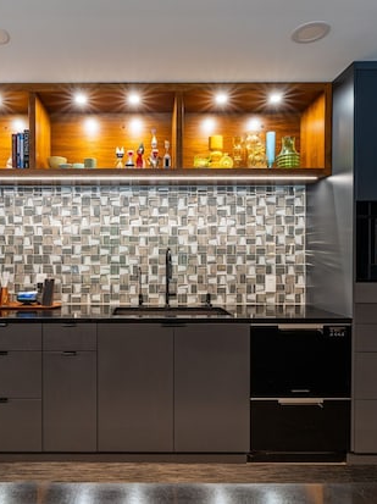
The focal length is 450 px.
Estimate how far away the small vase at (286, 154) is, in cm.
320.7
